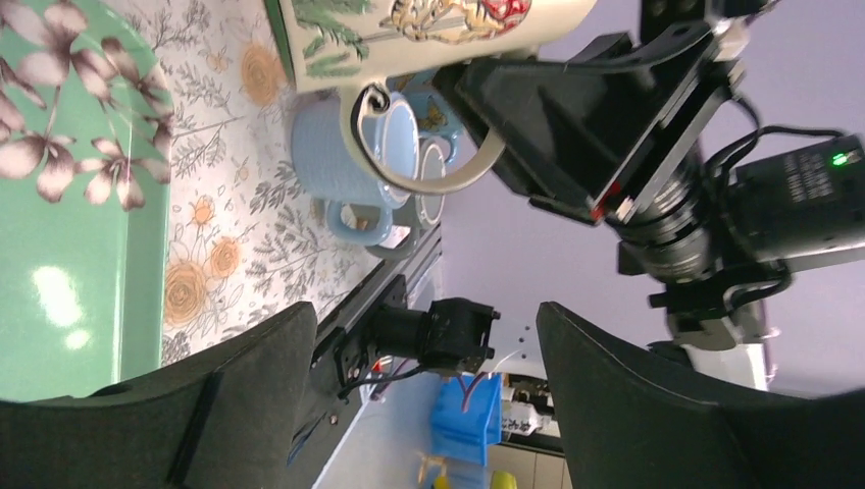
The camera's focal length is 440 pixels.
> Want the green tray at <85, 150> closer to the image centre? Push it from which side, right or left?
left
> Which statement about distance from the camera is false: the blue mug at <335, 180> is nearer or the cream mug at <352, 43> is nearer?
the blue mug is nearer
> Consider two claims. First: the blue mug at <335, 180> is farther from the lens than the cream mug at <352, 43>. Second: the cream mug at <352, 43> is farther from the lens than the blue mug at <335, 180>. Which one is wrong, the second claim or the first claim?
the second claim
